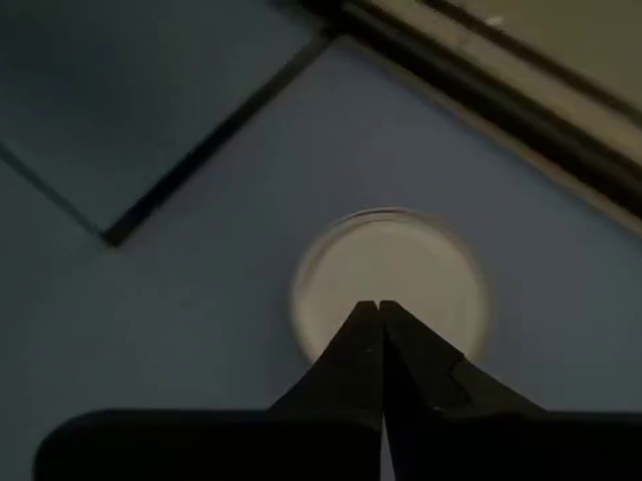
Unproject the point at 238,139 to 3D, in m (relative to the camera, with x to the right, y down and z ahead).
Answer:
(-0.049, -0.060, 0.262)

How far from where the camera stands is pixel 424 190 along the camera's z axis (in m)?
0.247

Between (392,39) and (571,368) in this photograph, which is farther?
(392,39)

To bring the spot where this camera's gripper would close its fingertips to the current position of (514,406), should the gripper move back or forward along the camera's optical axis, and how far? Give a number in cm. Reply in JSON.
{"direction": "back", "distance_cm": 5.3}

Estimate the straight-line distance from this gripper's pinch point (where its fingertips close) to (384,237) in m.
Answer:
0.095

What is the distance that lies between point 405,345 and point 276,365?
0.143 metres

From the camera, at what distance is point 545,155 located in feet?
0.834

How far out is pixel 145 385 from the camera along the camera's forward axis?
0.207 meters

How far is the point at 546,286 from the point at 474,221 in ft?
0.165

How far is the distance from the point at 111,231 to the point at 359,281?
0.141 metres

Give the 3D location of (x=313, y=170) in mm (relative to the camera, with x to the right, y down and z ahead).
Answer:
(-4, -41, 253)

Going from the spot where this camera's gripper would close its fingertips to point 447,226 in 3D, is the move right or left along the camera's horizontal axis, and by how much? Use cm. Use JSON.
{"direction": "right", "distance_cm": 5.6}

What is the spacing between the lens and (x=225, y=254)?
233mm

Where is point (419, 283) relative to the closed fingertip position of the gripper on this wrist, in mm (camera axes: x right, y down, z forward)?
(29, 0, 81)

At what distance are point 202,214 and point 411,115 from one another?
139 mm

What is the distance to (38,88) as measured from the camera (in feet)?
0.914

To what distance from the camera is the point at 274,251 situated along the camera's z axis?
9.18 inches

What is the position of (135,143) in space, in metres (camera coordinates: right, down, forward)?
(-0.110, -0.058, 0.261)

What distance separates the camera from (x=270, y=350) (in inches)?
8.36

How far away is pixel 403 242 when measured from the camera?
0.199 metres

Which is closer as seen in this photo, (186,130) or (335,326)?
(335,326)

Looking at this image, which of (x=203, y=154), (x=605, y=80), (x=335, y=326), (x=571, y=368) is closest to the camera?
(x=335, y=326)

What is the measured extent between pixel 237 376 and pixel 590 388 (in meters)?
0.169

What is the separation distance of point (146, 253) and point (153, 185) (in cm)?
4.2

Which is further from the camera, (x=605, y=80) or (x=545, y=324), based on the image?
(x=605, y=80)

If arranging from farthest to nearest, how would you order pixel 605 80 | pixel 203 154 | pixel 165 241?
pixel 605 80 > pixel 203 154 > pixel 165 241

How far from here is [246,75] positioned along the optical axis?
28.1 cm
